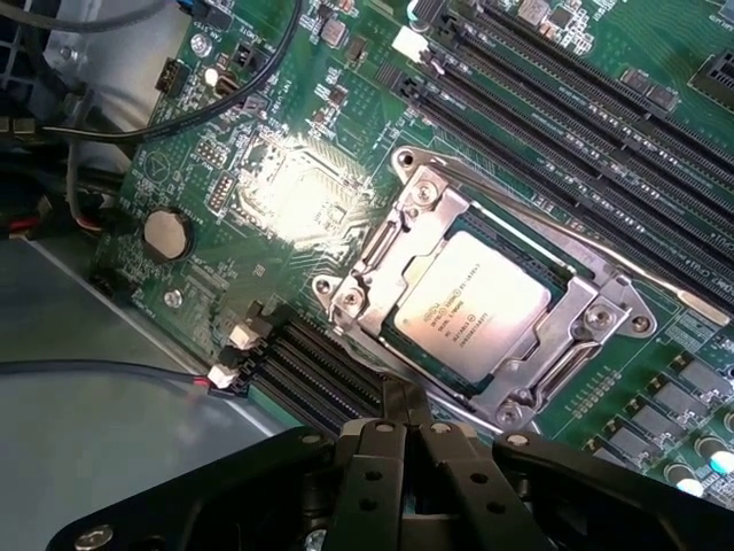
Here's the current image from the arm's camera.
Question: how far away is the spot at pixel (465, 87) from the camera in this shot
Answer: 14.3 cm.

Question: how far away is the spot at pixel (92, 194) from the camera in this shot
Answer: 17.3 cm.

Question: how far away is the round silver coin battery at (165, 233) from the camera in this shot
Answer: 18.3 cm.

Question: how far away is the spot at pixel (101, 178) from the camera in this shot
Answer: 20.2 cm.

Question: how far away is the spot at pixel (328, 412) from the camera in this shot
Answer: 18.2 cm.

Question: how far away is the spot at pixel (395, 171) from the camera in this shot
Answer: 15.7 cm.

